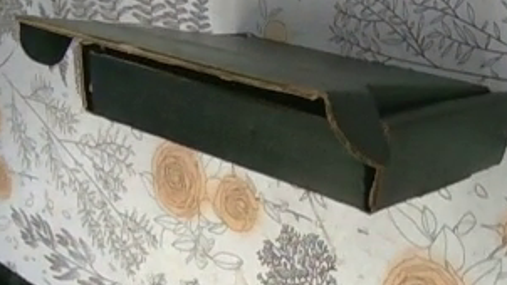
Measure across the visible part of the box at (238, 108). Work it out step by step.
Real span ~ 14.7 cm
Endpoints: (82, 75), (496, 163)
Span in the image = sqrt((496 - 82)**2 + (163 - 75)**2) = 423 px
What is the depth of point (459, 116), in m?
0.219
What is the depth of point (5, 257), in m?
0.481
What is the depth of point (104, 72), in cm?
24.9
